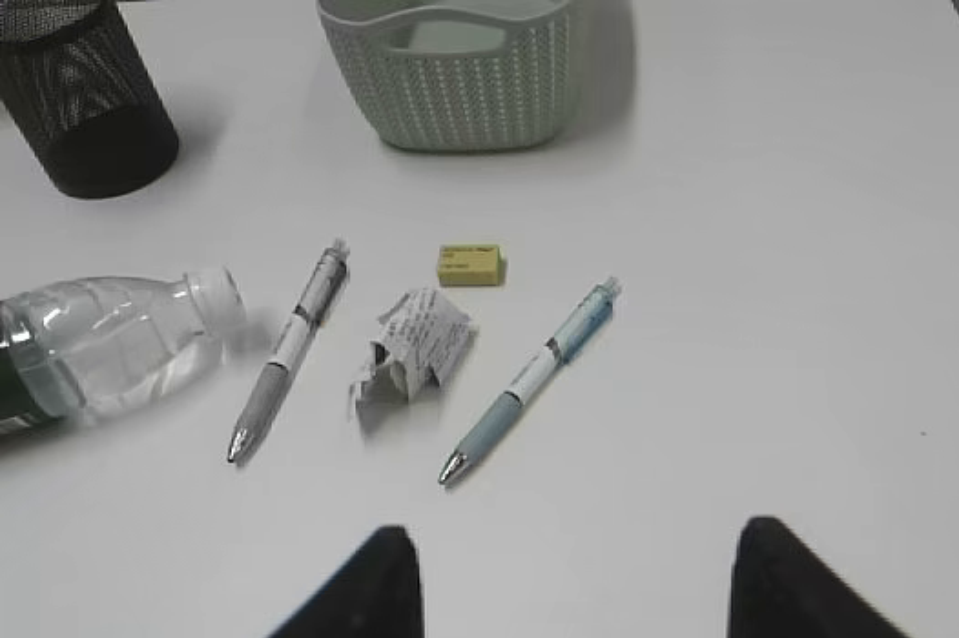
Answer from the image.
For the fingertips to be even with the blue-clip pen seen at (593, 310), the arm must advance 0.326 m.
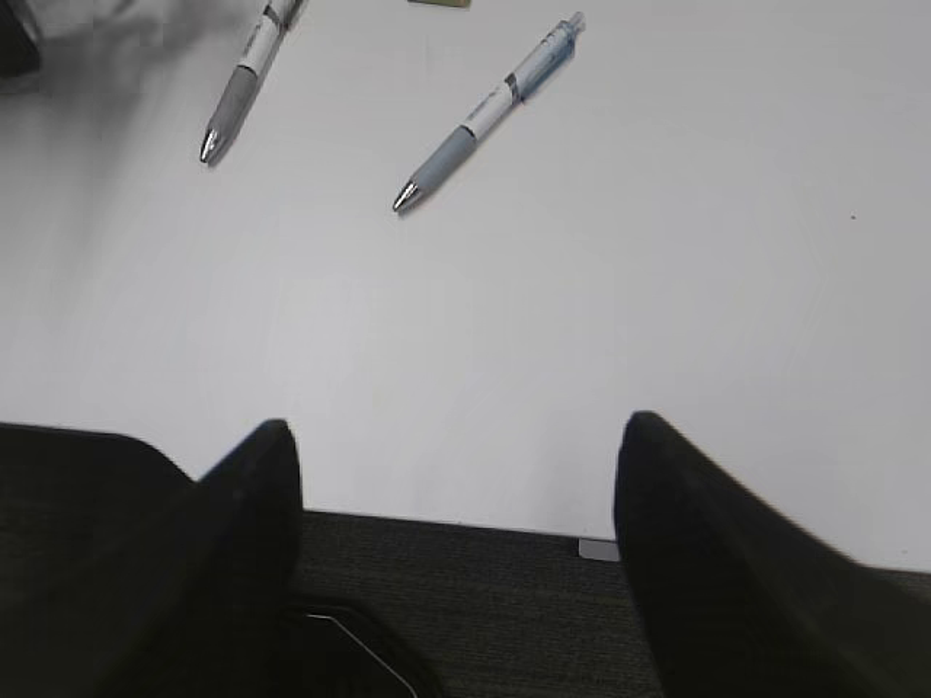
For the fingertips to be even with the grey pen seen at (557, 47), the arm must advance 0.287 m.
